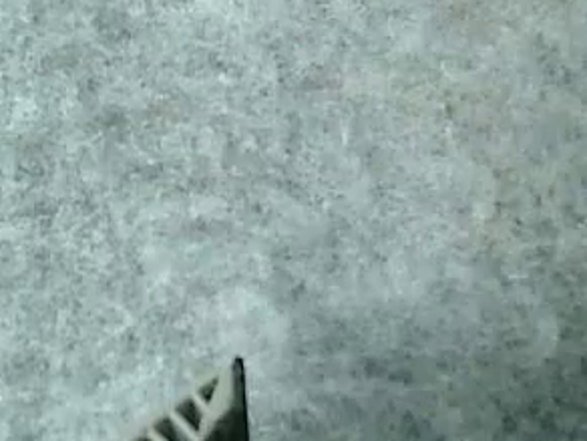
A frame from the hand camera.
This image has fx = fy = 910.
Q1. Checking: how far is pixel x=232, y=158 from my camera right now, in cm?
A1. Roughly 16.1 cm from the viewpoint.

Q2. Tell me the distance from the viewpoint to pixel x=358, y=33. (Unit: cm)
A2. About 16.2 cm.

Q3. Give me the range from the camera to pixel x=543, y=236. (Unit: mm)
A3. 146 mm, roughly.

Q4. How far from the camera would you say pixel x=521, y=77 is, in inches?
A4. Maybe 6.1 in.

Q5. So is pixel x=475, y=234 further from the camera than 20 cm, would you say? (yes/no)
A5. No.

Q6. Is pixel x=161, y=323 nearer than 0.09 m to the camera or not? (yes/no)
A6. No.

